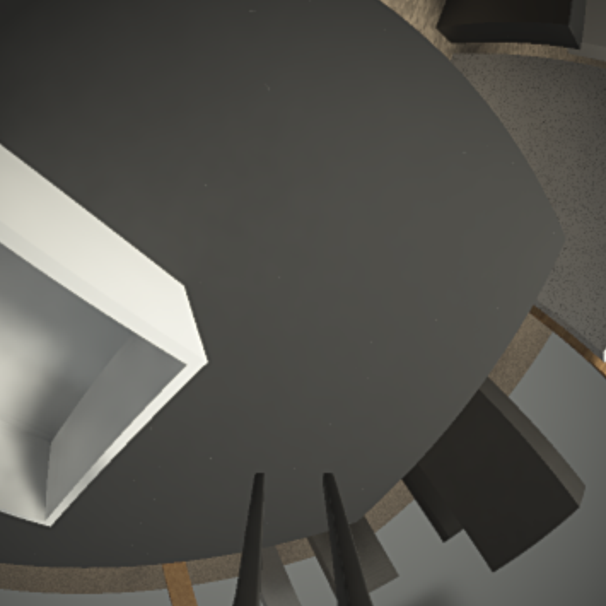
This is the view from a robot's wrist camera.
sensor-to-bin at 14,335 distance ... 12.5 cm
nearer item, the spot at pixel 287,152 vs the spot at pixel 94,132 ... The spot at pixel 94,132
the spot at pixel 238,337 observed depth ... 20.4 cm
